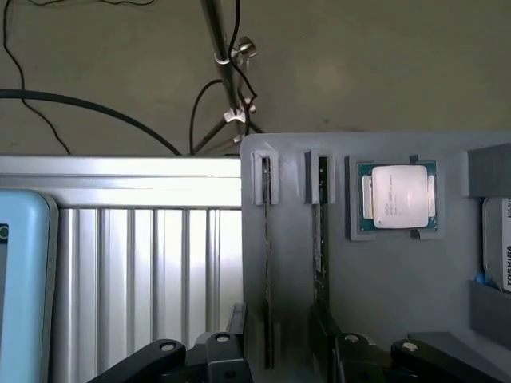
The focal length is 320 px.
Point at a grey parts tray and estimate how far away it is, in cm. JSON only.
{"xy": [396, 283], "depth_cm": 22.2}
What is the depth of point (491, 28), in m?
1.096
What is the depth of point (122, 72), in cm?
107.6
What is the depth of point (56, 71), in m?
1.072
